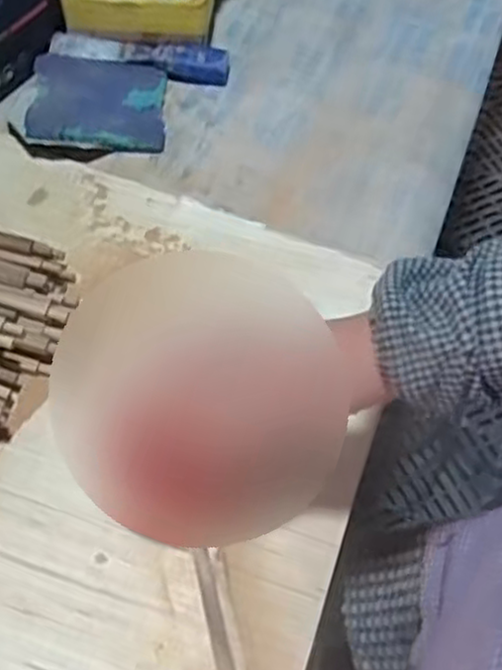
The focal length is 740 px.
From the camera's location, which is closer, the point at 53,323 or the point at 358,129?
the point at 53,323

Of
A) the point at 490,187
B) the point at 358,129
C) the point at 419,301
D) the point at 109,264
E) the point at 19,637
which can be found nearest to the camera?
the point at 419,301

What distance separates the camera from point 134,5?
0.669 meters

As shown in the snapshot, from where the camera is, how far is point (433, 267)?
41.1cm

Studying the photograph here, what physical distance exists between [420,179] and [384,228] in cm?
6.2

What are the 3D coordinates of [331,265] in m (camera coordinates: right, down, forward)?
(0.064, -0.056, 0.608)

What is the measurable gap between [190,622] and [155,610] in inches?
0.95

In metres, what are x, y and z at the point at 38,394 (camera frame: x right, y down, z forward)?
(-0.160, 0.045, 0.547)

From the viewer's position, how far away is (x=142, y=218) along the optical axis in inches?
24.70

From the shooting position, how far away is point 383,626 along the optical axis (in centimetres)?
55.5

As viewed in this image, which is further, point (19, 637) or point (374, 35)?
point (374, 35)

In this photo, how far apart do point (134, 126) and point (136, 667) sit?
1.471ft

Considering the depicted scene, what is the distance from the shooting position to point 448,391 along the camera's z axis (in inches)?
14.92

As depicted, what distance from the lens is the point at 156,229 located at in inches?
24.50

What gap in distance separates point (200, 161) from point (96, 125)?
0.097 metres

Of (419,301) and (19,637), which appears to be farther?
(19,637)

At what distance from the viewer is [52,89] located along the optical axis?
26.13 inches

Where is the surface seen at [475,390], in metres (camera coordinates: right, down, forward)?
(0.113, 0.028, 0.380)

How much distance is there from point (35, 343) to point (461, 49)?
0.490m

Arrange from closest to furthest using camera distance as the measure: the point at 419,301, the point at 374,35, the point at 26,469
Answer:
the point at 419,301, the point at 26,469, the point at 374,35

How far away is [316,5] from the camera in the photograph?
0.761m

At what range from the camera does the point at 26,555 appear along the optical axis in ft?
1.601

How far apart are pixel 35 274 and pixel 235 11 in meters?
0.370
